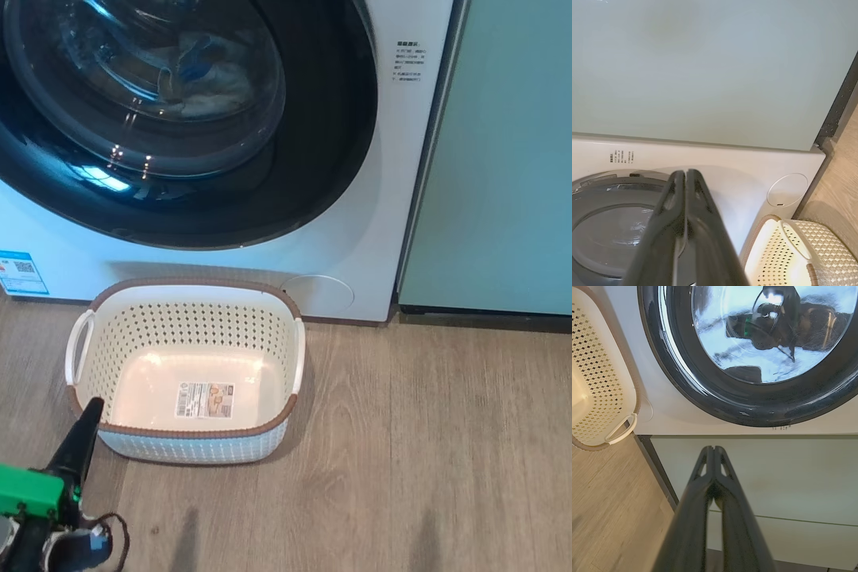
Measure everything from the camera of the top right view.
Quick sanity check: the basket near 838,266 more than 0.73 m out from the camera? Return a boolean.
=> False
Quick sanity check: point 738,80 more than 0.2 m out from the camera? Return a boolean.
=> True
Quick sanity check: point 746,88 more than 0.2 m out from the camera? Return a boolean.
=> True
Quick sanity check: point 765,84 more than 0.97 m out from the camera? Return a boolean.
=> False
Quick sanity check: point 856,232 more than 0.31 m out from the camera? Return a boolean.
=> True
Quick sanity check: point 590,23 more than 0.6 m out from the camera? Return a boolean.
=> False
